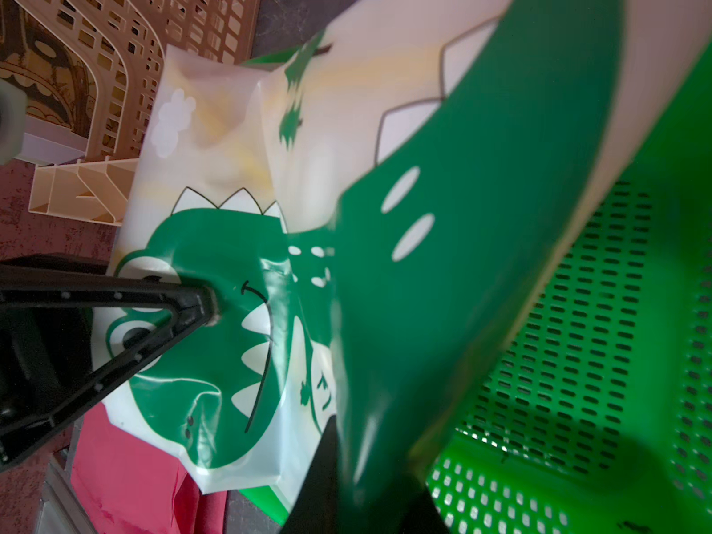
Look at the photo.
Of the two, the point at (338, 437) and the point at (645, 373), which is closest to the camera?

The nearer one is the point at (338, 437).

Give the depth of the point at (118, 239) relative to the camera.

The point at (118, 239) sits about 16 cm away.

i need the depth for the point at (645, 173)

About 18 cm from the camera.

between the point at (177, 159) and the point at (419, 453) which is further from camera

It would be the point at (177, 159).

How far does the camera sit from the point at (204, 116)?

Depth: 15 cm.

